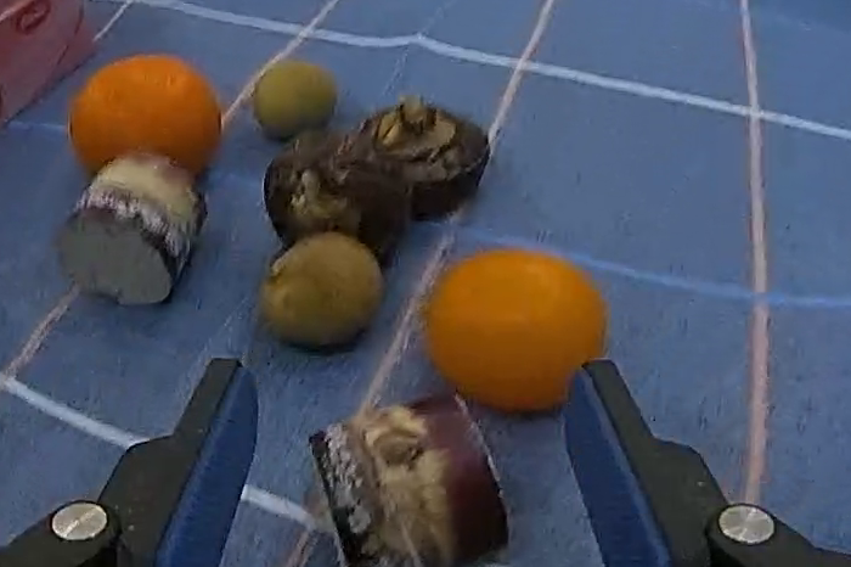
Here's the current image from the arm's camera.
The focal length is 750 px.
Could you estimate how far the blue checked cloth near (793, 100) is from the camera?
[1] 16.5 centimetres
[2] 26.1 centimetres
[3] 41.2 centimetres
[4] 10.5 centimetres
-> 2
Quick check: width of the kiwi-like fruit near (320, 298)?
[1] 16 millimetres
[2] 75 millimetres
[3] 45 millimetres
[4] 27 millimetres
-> 4
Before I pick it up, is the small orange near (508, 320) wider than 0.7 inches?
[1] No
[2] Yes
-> 2
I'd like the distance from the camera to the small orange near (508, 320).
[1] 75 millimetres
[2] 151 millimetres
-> 2
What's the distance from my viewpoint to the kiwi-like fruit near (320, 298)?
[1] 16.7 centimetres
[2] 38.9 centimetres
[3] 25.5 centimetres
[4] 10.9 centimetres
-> 1
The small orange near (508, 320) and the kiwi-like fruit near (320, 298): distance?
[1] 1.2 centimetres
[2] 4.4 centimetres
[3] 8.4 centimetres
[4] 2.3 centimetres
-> 2
